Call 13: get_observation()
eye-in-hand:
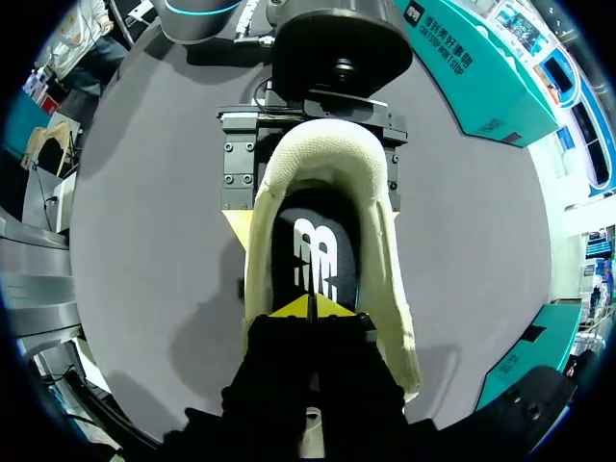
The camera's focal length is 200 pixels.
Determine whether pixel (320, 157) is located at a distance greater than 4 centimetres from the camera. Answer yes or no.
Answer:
Yes
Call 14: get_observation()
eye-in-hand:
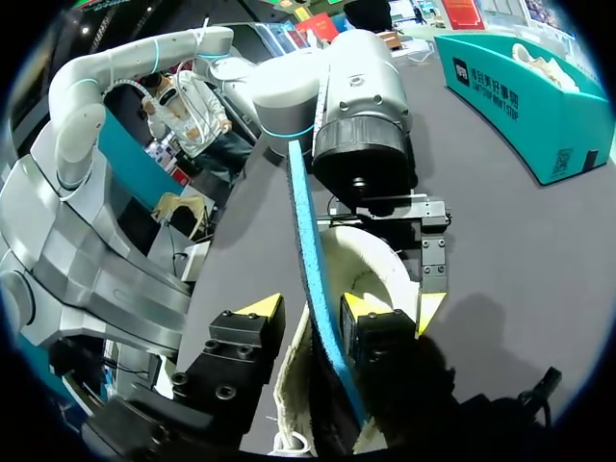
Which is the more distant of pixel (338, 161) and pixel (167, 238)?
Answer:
Pixel (167, 238)
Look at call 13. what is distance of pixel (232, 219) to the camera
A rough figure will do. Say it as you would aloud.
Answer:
Twelve centimetres
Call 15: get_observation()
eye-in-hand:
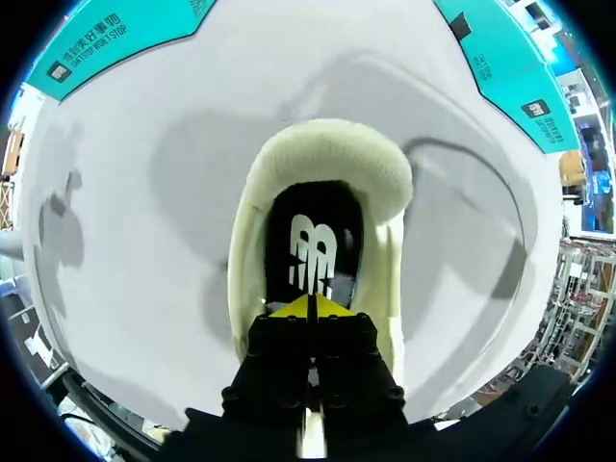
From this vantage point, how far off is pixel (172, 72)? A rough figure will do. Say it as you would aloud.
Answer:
Thirteen centimetres
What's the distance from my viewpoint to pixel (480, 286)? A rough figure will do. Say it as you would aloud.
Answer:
Twenty centimetres
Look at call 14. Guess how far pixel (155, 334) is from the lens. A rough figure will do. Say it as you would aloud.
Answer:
Forty-five centimetres
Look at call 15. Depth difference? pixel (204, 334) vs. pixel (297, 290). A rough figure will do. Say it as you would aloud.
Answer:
Three centimetres
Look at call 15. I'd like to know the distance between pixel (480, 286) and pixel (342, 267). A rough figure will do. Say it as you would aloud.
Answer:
Twenty-three centimetres
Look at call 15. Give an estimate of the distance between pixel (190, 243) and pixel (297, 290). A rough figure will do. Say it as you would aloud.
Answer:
Ten centimetres
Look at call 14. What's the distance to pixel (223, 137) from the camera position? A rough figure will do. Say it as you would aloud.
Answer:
One hundred twenty-eight centimetres
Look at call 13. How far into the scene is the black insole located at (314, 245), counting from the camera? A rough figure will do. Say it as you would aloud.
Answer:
Thirteen centimetres
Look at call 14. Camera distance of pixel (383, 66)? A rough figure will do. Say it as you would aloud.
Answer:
Seventeen centimetres
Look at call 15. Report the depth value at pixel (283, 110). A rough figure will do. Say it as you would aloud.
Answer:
Fifteen centimetres
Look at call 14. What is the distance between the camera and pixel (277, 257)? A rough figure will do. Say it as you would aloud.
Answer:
Thirty centimetres
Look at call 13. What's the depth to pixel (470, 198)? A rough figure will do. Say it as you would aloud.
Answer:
Twenty-one centimetres
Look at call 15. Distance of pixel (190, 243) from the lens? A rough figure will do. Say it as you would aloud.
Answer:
Fifteen centimetres
